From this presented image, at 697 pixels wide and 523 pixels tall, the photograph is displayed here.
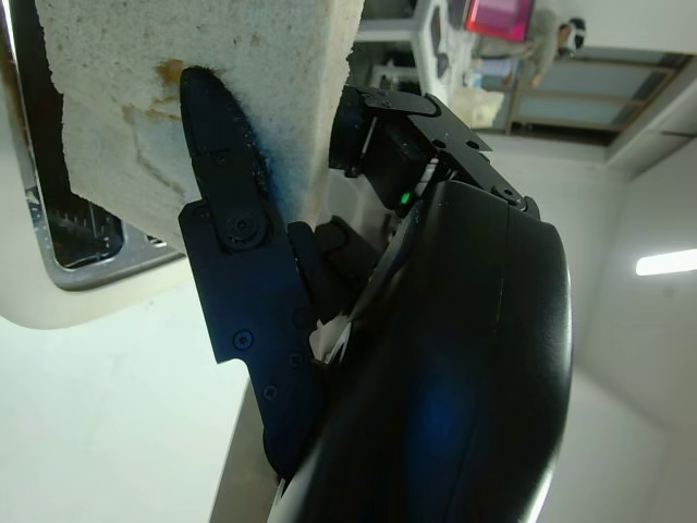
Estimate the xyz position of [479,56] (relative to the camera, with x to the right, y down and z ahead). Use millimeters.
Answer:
(733, -1024, 1668)

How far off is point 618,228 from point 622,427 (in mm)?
2193

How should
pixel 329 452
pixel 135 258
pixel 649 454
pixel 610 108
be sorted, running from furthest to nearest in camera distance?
1. pixel 610 108
2. pixel 649 454
3. pixel 135 258
4. pixel 329 452

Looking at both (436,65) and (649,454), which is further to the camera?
(649,454)

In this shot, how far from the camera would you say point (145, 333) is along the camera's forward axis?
36.8cm

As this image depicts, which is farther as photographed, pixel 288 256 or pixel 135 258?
pixel 135 258

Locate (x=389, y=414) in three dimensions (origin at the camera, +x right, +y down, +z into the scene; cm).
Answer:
(0.9, 2.6, 5.3)

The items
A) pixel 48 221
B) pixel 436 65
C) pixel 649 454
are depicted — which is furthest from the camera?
pixel 649 454

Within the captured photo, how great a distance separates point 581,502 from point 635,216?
2.92 m

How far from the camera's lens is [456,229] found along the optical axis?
0.07m

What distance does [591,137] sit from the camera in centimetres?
395.8

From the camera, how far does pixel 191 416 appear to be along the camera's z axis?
472 millimetres

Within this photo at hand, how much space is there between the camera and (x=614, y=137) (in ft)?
12.42

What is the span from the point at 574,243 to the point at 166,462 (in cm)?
449.1

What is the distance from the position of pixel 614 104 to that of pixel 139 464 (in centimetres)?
475.3

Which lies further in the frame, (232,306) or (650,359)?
(650,359)

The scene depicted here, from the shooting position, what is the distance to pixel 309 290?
0.08 m

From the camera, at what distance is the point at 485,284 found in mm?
62

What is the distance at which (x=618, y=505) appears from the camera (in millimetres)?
2463

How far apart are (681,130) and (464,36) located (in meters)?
3.28

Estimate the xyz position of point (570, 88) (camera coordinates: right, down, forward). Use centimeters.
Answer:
(248.9, -178.1, 344.7)

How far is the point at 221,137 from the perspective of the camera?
79 mm

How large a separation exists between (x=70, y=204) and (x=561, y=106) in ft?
15.57
